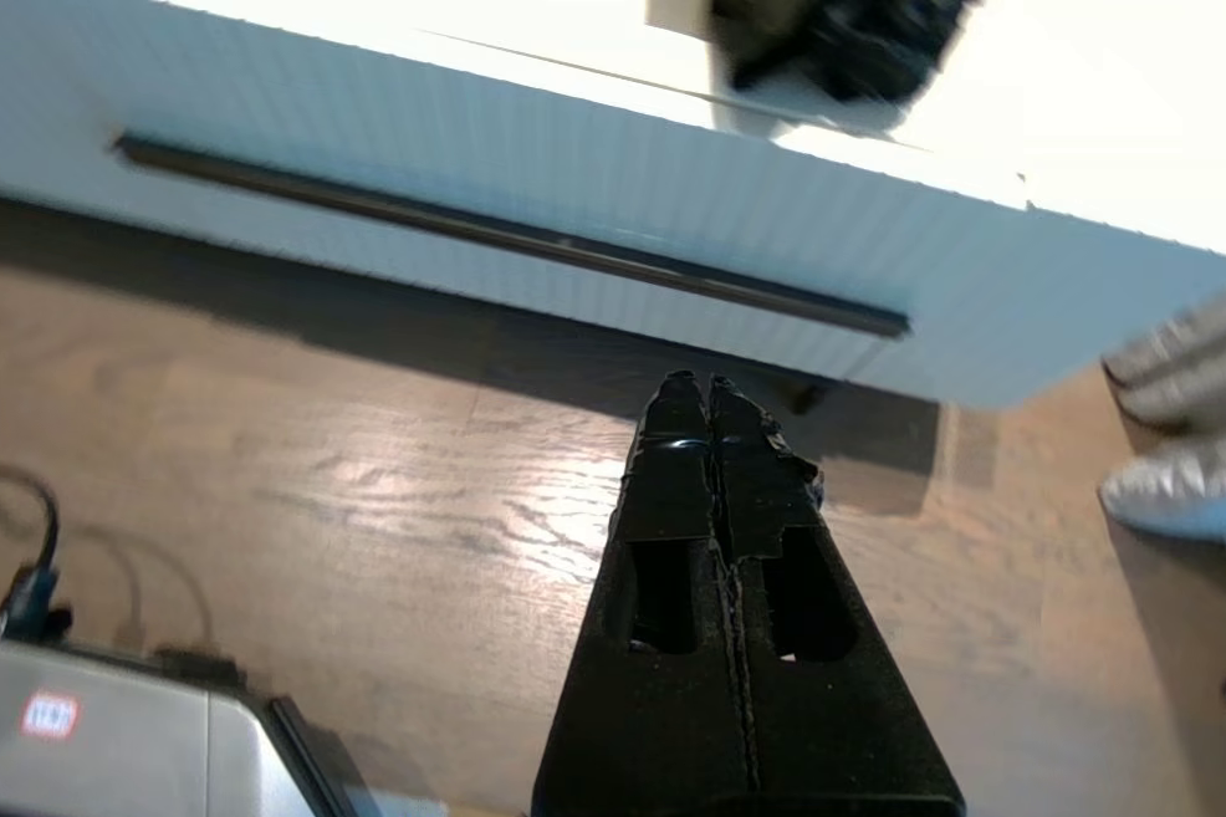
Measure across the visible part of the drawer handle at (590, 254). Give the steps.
Physical size ≈ 58.9 cm
Edge pixels: (112, 144), (908, 328)
Size in pixels = sqrt((908 - 112)^2 + (328 - 144)^2) = 817 px
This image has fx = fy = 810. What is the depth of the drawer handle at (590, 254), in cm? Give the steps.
Distance = focal length * physical size / size in pixels = 810 * 58.9 / 817 = 58.4 cm
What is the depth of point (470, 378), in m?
0.834
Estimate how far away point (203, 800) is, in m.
0.488
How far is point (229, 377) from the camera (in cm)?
81.2
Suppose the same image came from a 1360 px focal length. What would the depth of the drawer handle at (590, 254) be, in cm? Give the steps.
Distance = focal length * physical size / size in pixels = 1360 * 58.9 / 817 = 98.0 cm
